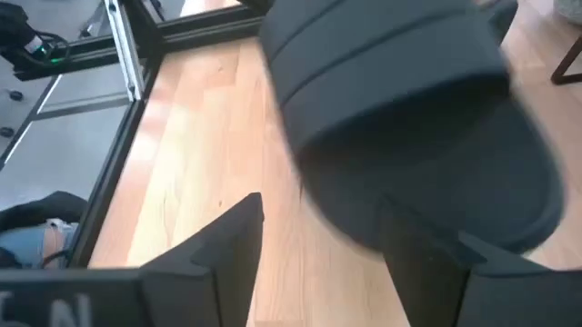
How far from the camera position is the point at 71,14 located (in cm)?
211.7

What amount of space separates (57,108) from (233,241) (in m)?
2.271

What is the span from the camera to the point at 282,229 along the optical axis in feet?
0.934

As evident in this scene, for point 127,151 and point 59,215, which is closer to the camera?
point 127,151

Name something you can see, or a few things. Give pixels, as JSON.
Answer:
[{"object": "black rubber slide", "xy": [410, 118]}]

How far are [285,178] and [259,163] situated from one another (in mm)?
37

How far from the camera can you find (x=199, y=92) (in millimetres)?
426

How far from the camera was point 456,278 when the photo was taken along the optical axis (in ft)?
0.209

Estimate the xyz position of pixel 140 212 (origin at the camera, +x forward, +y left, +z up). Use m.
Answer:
(0.330, 0.167, -0.055)

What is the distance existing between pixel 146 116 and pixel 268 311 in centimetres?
31.6

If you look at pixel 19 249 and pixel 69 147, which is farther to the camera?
pixel 69 147

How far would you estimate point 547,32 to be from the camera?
35.4 centimetres

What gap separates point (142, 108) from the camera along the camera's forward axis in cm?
43.7

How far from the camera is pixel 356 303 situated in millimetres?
237

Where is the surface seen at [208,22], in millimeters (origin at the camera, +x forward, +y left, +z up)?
(489, 135, 233)

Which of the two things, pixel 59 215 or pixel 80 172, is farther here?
pixel 80 172

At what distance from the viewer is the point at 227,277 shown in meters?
0.068

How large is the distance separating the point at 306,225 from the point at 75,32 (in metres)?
2.670
